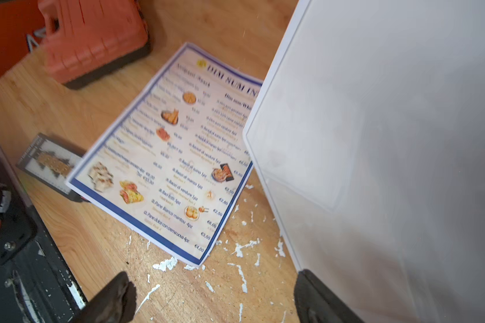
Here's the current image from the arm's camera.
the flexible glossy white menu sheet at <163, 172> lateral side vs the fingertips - Left.
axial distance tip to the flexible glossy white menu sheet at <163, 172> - 0.220 m.
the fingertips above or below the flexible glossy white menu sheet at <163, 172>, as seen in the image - Below.
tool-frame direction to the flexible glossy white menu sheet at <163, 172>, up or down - Down.
